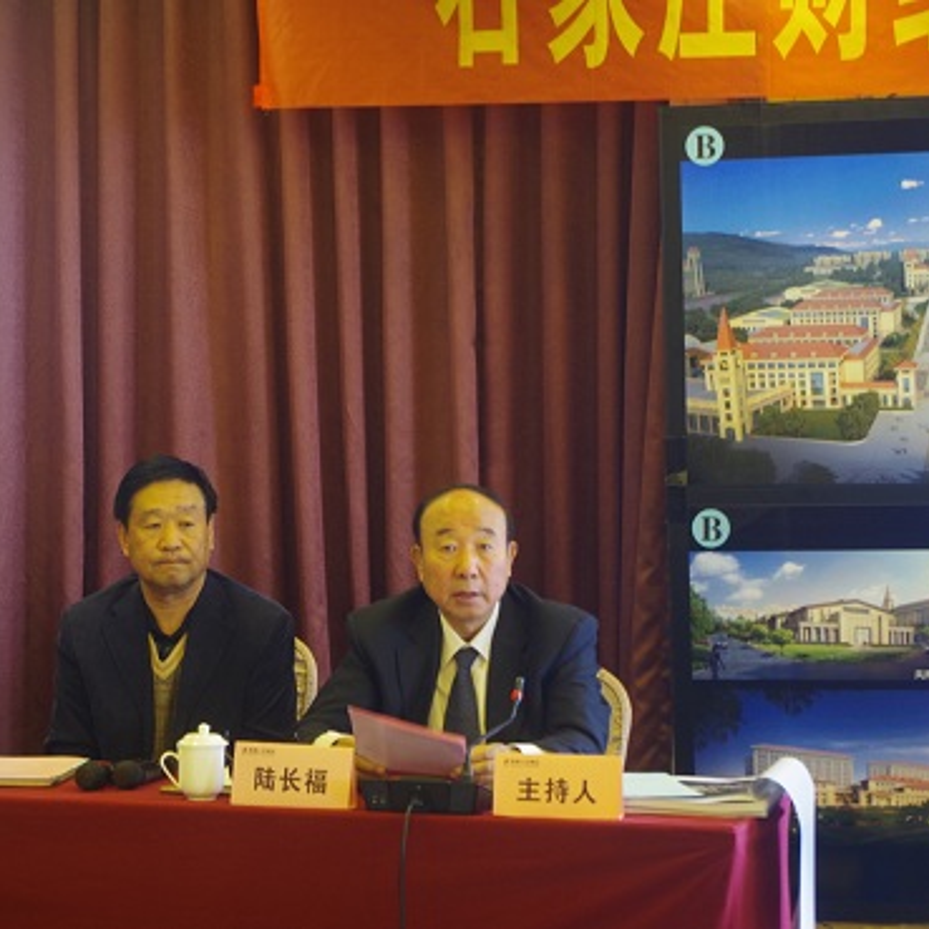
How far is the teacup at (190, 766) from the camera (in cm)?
519.2
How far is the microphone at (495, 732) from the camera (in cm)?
517.1
